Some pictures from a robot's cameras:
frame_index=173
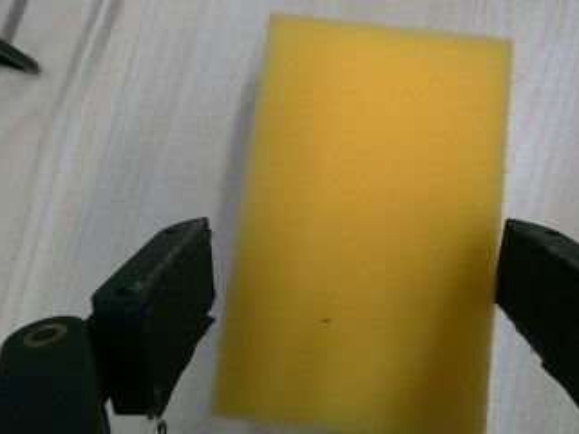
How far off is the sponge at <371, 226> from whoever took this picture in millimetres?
102 millimeters
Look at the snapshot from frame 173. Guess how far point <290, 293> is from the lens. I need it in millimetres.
102 millimeters
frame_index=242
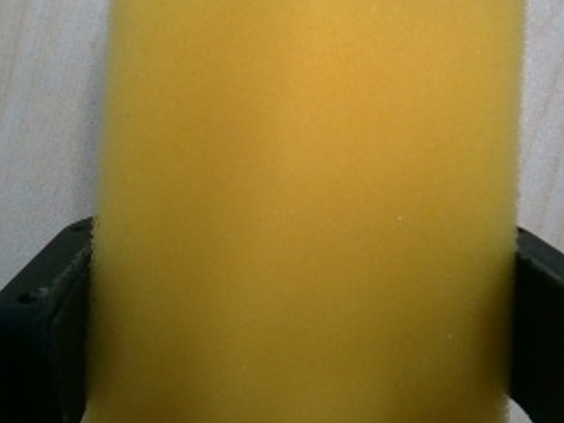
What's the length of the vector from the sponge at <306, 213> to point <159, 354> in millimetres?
31 millimeters
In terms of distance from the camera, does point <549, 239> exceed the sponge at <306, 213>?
yes
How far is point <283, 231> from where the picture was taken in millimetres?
69 millimeters
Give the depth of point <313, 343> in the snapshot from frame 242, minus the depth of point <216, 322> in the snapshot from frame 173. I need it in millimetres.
-58 millimeters
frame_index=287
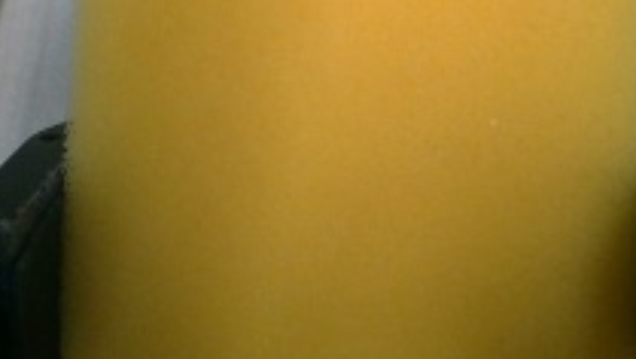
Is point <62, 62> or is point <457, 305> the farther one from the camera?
point <62, 62>
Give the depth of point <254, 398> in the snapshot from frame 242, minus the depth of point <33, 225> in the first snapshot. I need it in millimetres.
-75 millimeters
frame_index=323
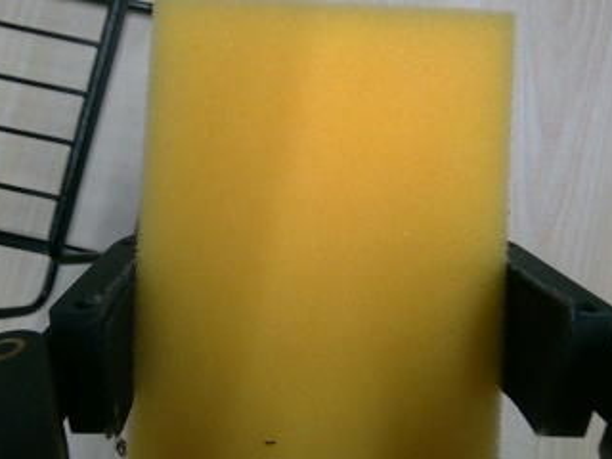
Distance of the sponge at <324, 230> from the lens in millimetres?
70 millimeters
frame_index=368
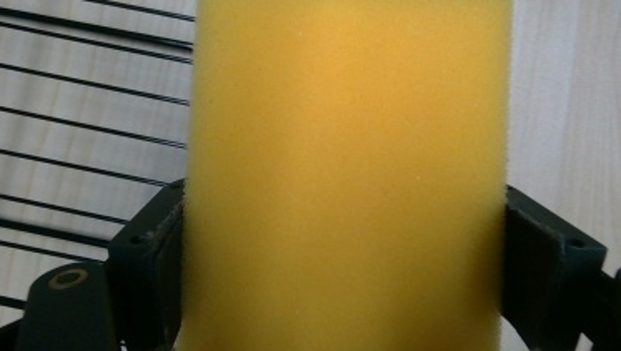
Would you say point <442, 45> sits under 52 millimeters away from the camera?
no
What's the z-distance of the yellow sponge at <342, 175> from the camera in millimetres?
69 millimeters
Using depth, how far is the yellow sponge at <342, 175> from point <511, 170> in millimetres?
151 millimeters
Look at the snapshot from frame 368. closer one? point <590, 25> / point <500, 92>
point <500, 92>
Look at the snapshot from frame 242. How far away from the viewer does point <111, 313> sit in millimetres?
72 millimeters
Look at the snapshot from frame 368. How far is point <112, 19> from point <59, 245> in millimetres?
117 millimeters
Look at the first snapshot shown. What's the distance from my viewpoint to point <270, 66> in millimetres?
112 millimeters
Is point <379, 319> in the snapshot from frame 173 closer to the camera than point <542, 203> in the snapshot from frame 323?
yes
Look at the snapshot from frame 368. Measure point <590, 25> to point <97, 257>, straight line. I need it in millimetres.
280 millimeters
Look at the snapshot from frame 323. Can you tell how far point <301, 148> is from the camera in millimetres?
68 millimeters
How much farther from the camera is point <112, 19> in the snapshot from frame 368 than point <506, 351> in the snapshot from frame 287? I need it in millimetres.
107 millimeters
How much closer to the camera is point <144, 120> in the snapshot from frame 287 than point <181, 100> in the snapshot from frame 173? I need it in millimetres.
78 millimeters
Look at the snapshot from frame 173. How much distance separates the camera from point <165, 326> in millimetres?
74 millimeters
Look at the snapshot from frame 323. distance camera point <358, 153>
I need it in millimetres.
69 millimeters
